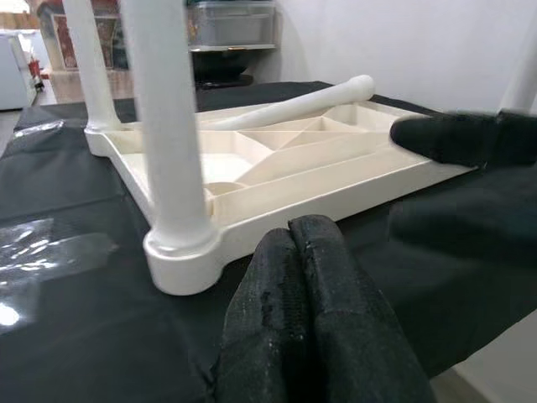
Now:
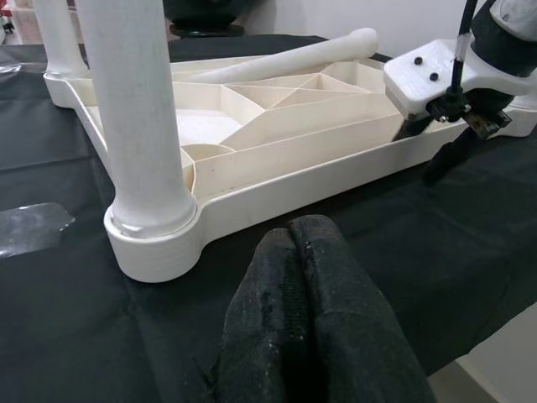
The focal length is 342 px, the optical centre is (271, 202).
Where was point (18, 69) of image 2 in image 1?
[60, 125]
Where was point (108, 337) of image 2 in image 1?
[149, 335]
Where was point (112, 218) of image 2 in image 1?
[150, 242]
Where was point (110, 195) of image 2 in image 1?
[143, 226]
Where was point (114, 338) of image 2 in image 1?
[154, 337]
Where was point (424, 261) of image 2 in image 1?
[412, 273]
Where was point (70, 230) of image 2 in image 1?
[114, 254]
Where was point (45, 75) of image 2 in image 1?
[86, 130]
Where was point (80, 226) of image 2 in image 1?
[121, 251]
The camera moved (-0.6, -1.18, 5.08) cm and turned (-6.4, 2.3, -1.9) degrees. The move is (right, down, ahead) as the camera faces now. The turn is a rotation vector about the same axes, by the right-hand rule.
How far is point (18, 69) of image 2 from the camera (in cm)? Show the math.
Match in image 1: (60, 125)
Lens distortion: small
With the camera's turn undone = (60, 125) rotated by (6.4, -2.3, 1.9) degrees = (36, 73)
Disparity in x = 36 − 18 = 18 px
Pixels from centre = 36 − 271 = -235 px
Depth = (focal length × move right − pixels from centre × move ahead) ÷ disparity = (342 × (-0.6) − (-235) × 5.08) ÷ 18 = (-205.2 − (-1193.8)) ÷ 18 = 988.6 ÷ 18 = 54.9 cm
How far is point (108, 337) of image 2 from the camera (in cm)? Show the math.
Match in image 1: (149, 335)
Lens distortion: small
With the camera's turn undone = (149, 335) rotated by (6.4, -2.3, 1.9) degrees = (134, 290)
Disparity in y = 290 − 337 = -47 px
Pixels from centre = 290 − 202 = 88 px
Depth = (focal length × move down − pixels from centre × move ahead) ÷ disparity = (342 × (-1.18) − 88 × 5.08) ÷ (-47) = (-403.56 − 447.04) ÷ (-47) = -850.6 ÷ (-47) = 18.1 cm
